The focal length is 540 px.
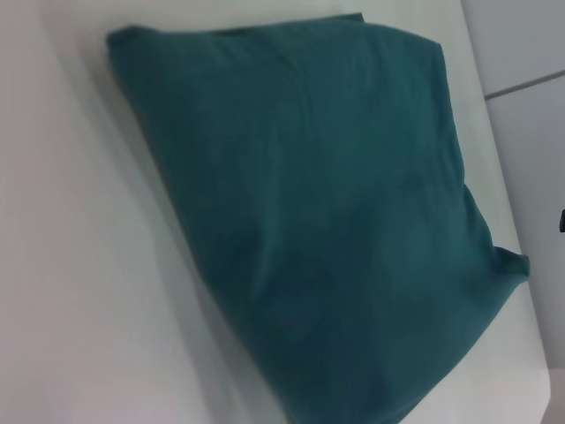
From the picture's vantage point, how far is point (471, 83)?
2.241ft

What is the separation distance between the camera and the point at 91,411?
17.6 centimetres

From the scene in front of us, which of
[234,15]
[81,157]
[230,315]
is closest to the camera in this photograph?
[81,157]

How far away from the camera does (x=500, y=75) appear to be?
698 millimetres

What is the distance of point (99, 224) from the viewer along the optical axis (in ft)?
0.639

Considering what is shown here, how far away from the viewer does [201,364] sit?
8.62 inches

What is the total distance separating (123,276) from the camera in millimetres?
198

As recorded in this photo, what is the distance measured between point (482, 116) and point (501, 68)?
0.068 metres

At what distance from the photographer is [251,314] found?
22.6 centimetres

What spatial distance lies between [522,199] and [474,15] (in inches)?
9.72

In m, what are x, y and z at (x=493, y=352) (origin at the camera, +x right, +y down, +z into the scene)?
(0.210, 0.133, 0.525)

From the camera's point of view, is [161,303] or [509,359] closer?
[161,303]

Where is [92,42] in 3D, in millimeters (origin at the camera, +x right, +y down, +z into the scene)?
(-71, -67, 211)

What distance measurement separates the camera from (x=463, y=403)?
1.421 ft

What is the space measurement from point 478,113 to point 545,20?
13.3 cm

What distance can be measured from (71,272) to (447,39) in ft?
1.864

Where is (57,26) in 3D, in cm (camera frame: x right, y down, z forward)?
(-8.0, -7.0, 20.0)

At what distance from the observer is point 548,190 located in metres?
0.681

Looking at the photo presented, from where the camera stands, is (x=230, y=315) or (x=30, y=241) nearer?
(x=30, y=241)

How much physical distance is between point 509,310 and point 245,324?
0.469 meters

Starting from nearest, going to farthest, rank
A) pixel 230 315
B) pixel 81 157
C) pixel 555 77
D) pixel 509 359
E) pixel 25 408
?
pixel 25 408, pixel 81 157, pixel 230 315, pixel 509 359, pixel 555 77

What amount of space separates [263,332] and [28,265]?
98 mm

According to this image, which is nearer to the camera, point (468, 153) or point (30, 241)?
point (30, 241)
